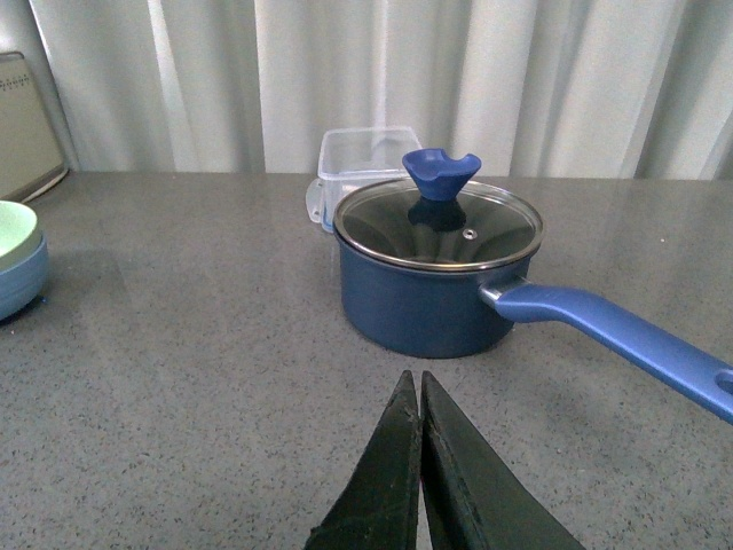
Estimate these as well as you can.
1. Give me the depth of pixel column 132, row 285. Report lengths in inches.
17.9 inches
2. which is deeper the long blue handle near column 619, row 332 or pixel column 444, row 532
the long blue handle near column 619, row 332
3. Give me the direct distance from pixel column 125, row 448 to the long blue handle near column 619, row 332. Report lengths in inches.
12.0 inches
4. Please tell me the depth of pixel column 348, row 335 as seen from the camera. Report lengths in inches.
15.3 inches
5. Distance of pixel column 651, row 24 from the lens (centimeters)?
61.1 centimeters
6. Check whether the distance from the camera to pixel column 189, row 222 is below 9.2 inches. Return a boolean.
false
